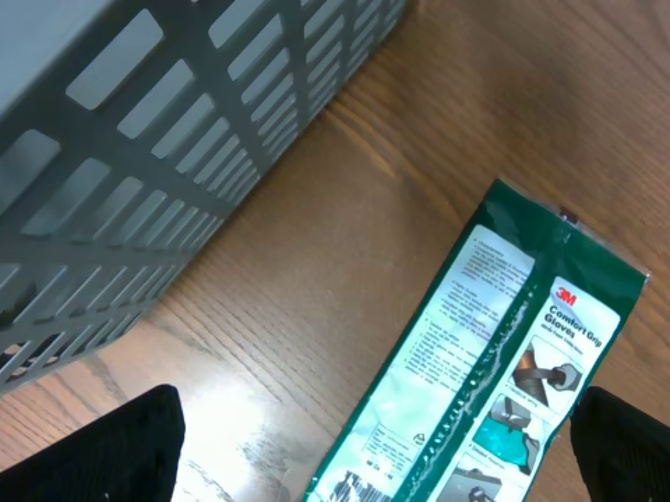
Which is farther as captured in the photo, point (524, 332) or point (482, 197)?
point (482, 197)

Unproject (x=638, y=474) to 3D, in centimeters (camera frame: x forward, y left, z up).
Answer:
(6.9, -4.9, -3.7)

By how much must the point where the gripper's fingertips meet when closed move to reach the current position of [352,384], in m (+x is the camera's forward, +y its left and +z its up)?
(0.234, -0.006, -0.063)

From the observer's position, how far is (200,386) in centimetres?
33.3

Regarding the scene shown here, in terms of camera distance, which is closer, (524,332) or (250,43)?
(250,43)

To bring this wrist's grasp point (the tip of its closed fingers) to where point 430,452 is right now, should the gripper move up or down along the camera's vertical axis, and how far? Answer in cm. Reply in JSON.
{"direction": "down", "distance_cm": 10.5}

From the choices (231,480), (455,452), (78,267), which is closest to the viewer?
(78,267)

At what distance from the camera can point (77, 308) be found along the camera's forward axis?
20.1 centimetres

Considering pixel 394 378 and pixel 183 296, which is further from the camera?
pixel 183 296

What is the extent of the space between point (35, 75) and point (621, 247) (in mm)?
369

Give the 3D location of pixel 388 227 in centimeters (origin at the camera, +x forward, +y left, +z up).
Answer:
(33.9, -4.1, 1.7)

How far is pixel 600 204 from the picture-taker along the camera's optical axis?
0.335 metres

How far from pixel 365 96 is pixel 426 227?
11.2 cm

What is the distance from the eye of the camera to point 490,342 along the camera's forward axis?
1.035ft

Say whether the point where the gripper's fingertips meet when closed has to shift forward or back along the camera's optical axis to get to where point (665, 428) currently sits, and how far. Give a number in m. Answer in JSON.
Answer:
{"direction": "back", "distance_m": 0.026}

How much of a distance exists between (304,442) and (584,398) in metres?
0.271

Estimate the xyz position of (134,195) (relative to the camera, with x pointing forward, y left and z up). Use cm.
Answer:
(16.3, 6.9, 1.9)

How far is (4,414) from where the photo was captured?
0.337 metres

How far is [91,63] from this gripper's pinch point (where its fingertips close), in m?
0.094

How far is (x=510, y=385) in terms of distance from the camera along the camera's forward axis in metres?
0.309

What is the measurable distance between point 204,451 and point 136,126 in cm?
26.7

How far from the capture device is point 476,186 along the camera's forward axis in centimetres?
34.0

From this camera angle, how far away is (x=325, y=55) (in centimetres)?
22.1

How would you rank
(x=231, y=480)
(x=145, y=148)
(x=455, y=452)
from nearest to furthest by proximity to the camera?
(x=145, y=148) → (x=455, y=452) → (x=231, y=480)

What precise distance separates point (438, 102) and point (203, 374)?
0.270 metres

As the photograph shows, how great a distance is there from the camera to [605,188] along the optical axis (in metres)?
0.336

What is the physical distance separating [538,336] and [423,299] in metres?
0.086
